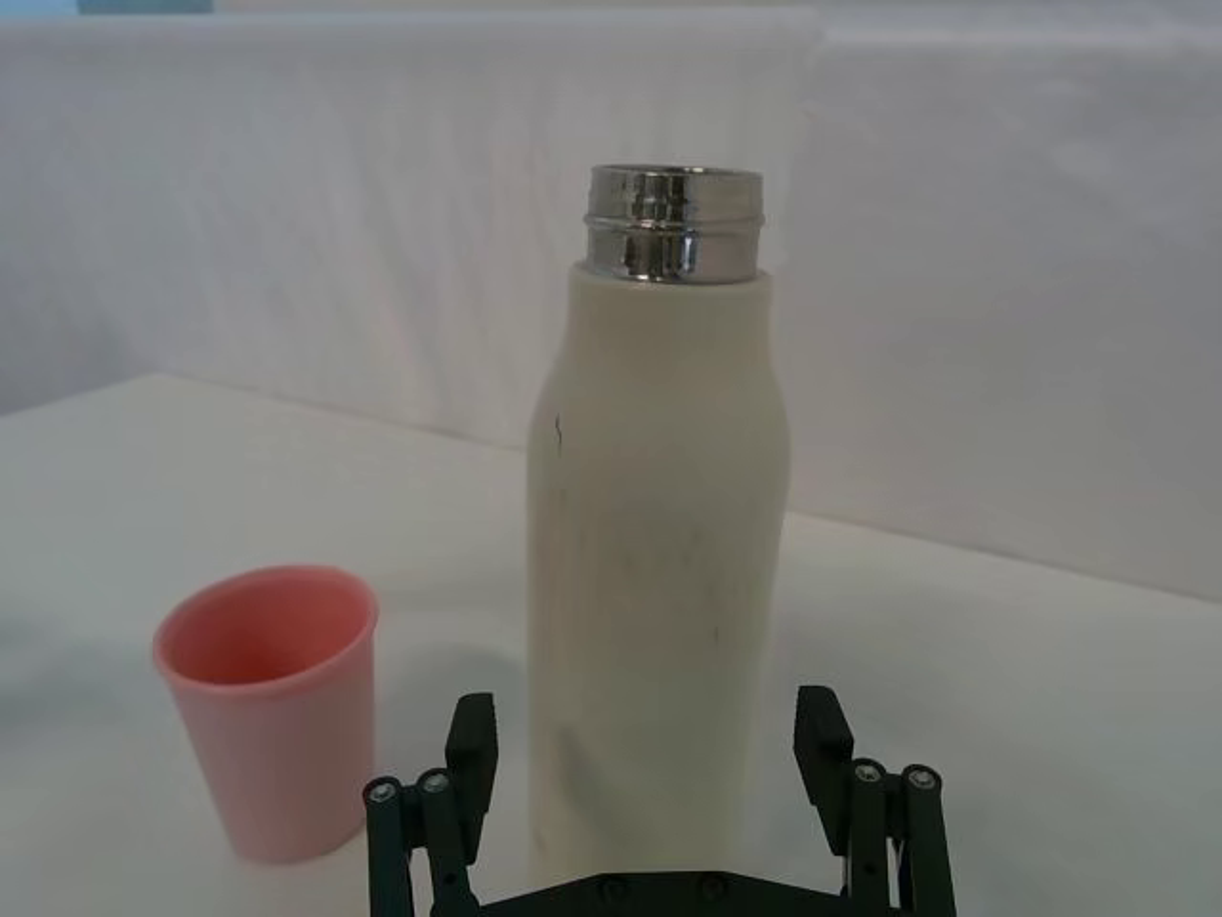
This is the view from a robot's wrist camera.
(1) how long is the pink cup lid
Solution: Approx. 99 mm
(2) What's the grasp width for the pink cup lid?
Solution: Approx. 58 mm
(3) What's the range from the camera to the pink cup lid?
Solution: Approx. 220 mm
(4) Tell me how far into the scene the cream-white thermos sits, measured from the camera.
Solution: Approx. 171 mm
